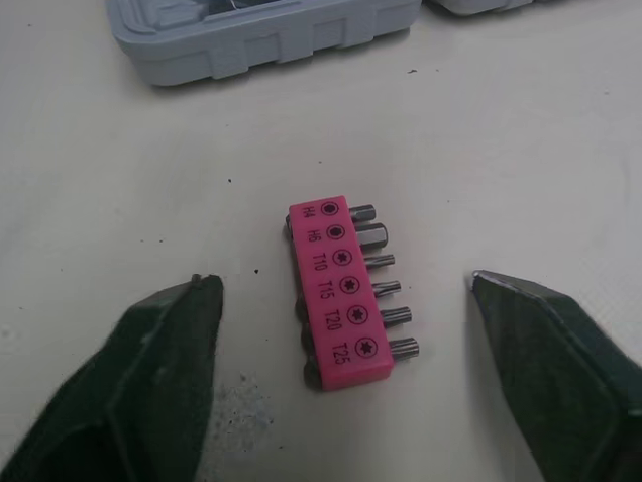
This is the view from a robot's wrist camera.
Point to the pink bit holder. Answer "n/a" if you can't see it. [340, 292]
Work out how far the point at [362, 446] is from the camera's viewpoint. Use centimetres. 8.3 centimeters
